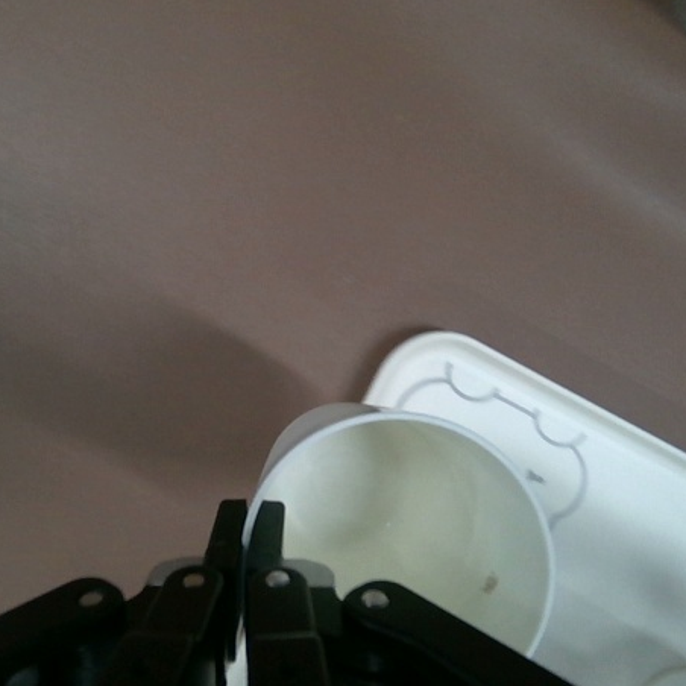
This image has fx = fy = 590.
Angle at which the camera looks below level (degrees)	80 deg
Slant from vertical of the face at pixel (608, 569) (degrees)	89 deg
